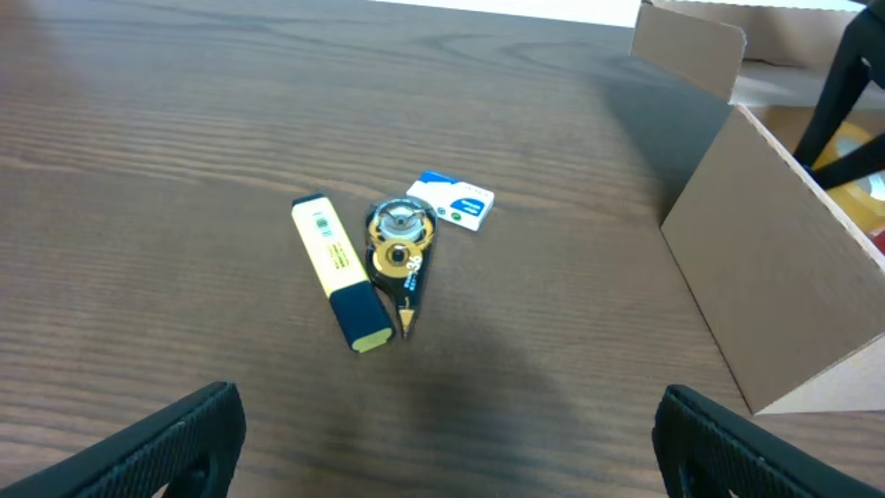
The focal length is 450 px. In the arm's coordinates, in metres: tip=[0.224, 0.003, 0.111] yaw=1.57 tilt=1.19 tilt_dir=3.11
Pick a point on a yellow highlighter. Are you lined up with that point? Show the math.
Yellow highlighter: pixel (364, 320)
Spot straight below the gripper: below the picture
Offset right in the picture: about -0.033 m
Offset up in the picture: about 0.091 m
Picture right, in the arm's axes = (cos(yaw), sin(yaw)) = (cos(1.57), sin(1.57)) = (0.001, 1.000)
Picture up, in the arm's axes = (-sin(yaw), cos(yaw)) = (-1.000, 0.001)
Move = offset right * picture right + offset up * picture up = -0.033 * (0.001, 1.000) + 0.091 * (-1.000, 0.001) = (-0.091, -0.033) m
Goal = tip + move = (0.224, 0.003) + (-0.091, -0.033) = (0.133, -0.030) m
Distance to move = sqrt((-0.091)^2 + (-0.033)^2) = 0.097 m
Lined up (within 0.02 m)? 0.097 >= 0.02, so no
